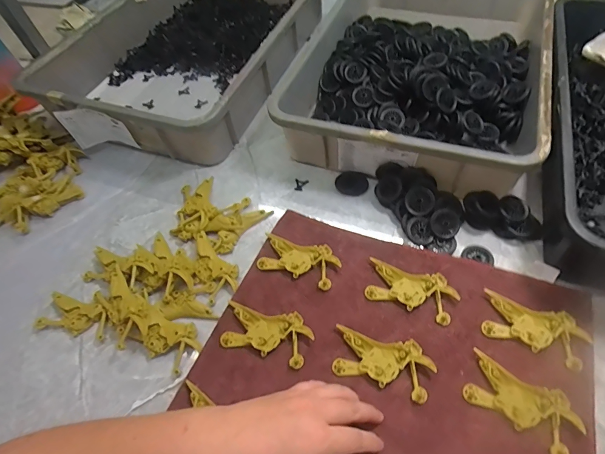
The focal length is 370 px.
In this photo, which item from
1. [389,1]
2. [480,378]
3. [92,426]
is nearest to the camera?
[92,426]

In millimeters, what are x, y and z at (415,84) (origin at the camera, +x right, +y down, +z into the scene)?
(172, -215, 537)

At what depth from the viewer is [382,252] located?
0.461 meters

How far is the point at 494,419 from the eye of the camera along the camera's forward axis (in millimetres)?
344

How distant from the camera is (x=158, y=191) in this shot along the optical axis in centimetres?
58.1

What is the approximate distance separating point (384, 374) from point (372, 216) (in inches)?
8.32

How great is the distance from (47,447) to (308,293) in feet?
0.883

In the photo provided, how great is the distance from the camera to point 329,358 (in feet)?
1.309

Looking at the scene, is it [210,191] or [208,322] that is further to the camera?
[210,191]

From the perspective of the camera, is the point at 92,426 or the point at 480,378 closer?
the point at 92,426

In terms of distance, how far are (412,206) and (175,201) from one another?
34.5 cm

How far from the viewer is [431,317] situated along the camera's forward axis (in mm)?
406

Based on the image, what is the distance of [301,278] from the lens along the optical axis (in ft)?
1.489

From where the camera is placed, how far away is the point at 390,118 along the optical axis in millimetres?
550

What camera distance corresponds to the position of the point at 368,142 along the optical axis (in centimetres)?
46.6

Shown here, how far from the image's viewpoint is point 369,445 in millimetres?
320

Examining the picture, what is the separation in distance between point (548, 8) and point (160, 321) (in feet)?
2.464

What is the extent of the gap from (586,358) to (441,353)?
14.4 cm

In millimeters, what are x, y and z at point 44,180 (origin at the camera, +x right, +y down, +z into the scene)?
(-407, -75, 614)

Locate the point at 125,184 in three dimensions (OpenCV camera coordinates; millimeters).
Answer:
(-279, -69, 607)

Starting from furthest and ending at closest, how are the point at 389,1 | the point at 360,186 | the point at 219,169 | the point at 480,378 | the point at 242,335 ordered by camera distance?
1. the point at 389,1
2. the point at 219,169
3. the point at 360,186
4. the point at 242,335
5. the point at 480,378

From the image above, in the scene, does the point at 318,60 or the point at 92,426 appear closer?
the point at 92,426

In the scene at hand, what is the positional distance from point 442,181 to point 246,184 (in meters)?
0.285
